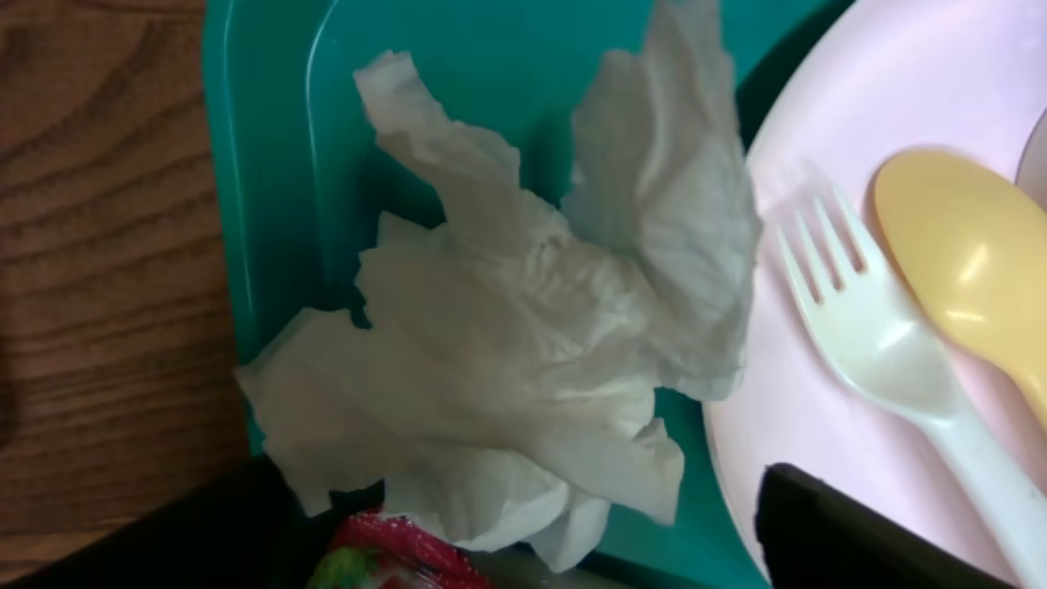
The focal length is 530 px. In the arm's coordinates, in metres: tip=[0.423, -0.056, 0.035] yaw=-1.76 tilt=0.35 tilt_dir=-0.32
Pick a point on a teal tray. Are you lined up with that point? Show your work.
Teal tray: at (507, 51)
Where the gripper would land: (520, 483)
Error right in the image: about -0.002 m
Error up in the image: about 0.085 m
Image right, in the arm's axes = (cos(yaw), sin(yaw)) = (cos(-1.76), sin(-1.76)) = (-0.188, -0.982)
Image up, in the arm's axes = (-sin(yaw), cos(yaw)) = (0.982, -0.188)
Move = error right * image right + error up * image up = -0.002 * (-0.188, -0.982) + 0.085 * (0.982, -0.188) = (0.084, -0.014) m
Target = tip + move = (0.423, -0.056) + (0.084, -0.014) = (0.507, -0.070) m
Distance to move = sqrt(0.084^2 + (-0.014)^2) = 0.085 m
Lined up (within 0.02 m)? 0.085 >= 0.02, so no
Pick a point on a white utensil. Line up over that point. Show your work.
White utensil: at (877, 344)
Where the gripper would land: (520, 483)
Error right in the image: about 0.084 m
Error up in the image: about 0.020 m
Image right, in the arm's axes = (cos(yaw), sin(yaw)) = (cos(-1.76), sin(-1.76)) = (-0.188, -0.982)
Image up, in the arm's axes = (-sin(yaw), cos(yaw)) = (0.982, -0.188)
Move = error right * image right + error up * image up = 0.084 * (-0.188, -0.982) + 0.020 * (0.982, -0.188) = (0.004, -0.086) m
Target = tip + move = (0.423, -0.056) + (0.004, -0.086) = (0.427, -0.142) m
Distance to move = sqrt(0.004^2 + (-0.086)^2) = 0.086 m
Lined up before moving (within 0.02 m)? 0.086 >= 0.02, so no
